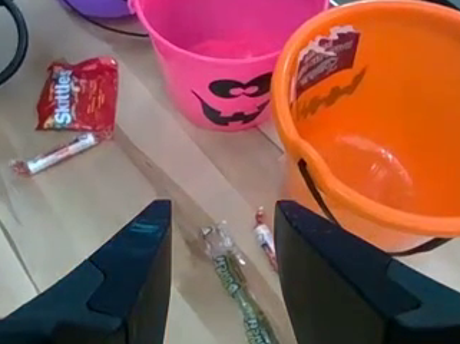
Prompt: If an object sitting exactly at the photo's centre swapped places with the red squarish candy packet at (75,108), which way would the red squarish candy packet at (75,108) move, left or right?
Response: Right

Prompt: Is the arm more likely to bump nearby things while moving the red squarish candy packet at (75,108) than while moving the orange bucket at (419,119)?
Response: No

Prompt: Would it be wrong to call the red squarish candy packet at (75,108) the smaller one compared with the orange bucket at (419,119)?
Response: No

